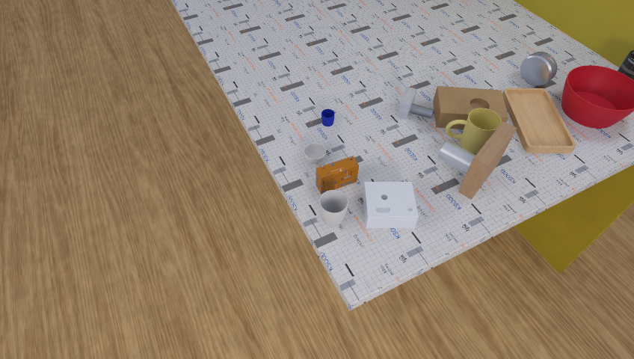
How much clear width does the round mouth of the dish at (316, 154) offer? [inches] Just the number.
1.9
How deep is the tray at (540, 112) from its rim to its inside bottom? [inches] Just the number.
0.5
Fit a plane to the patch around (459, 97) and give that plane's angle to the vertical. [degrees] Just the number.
90
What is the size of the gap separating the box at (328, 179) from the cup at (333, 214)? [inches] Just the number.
1.6
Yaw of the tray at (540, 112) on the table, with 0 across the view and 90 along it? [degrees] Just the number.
90
